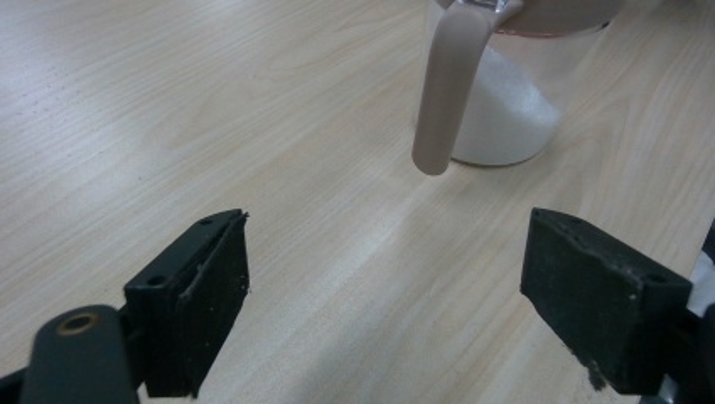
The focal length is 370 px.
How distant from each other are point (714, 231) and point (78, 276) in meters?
0.30

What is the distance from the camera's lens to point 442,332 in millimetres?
148

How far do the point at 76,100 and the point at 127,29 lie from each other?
3.67 inches

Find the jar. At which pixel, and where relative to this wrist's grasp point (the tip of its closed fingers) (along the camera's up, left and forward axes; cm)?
(506, 101), offset (5.5, -6.0, 5.7)

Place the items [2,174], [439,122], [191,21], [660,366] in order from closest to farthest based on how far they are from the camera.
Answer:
[660,366] < [439,122] < [2,174] < [191,21]

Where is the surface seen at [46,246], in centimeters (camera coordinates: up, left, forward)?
(-2.1, 14.8, 17.3)

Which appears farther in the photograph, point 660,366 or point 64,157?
point 64,157

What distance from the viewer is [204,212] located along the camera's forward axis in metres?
0.18

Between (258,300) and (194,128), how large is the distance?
0.404ft

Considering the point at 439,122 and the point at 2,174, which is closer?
the point at 439,122

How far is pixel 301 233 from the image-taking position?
177 millimetres

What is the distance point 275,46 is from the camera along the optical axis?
279 millimetres

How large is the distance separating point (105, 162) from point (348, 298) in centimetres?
16.1

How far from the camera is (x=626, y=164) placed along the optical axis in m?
0.20

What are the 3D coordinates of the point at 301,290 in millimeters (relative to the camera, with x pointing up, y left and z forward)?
(-38, 25, 159)

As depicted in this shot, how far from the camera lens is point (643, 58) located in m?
0.26

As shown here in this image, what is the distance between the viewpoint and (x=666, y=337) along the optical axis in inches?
2.48

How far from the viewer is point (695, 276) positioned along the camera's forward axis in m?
0.16
